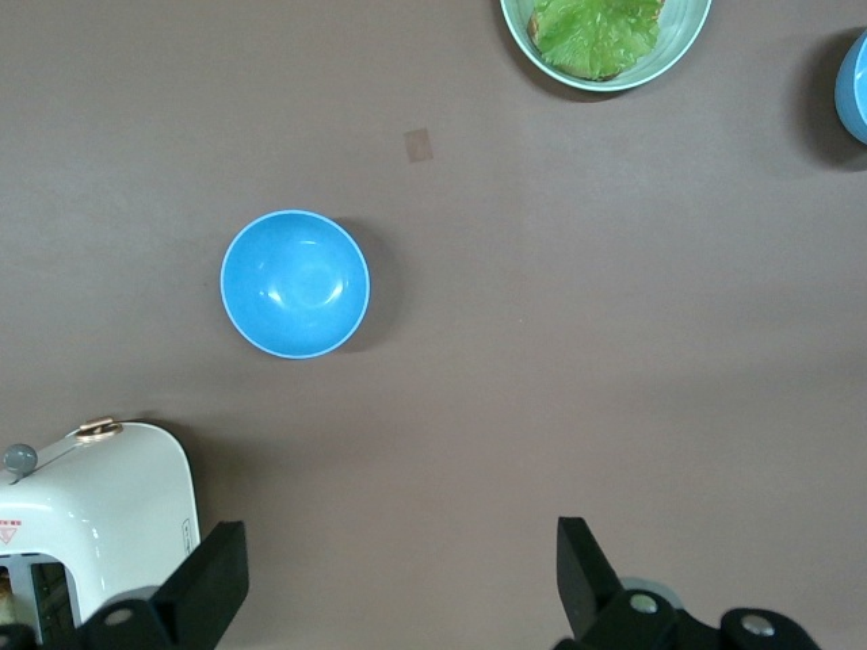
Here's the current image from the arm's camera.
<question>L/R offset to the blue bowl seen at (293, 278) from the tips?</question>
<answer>My estimate is 5.2 inches left.</answer>
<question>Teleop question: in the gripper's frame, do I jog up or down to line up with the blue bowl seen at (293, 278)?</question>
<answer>Move the gripper up.</answer>
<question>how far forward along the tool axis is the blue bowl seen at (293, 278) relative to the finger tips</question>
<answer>14.3 inches in the pointing direction.</answer>
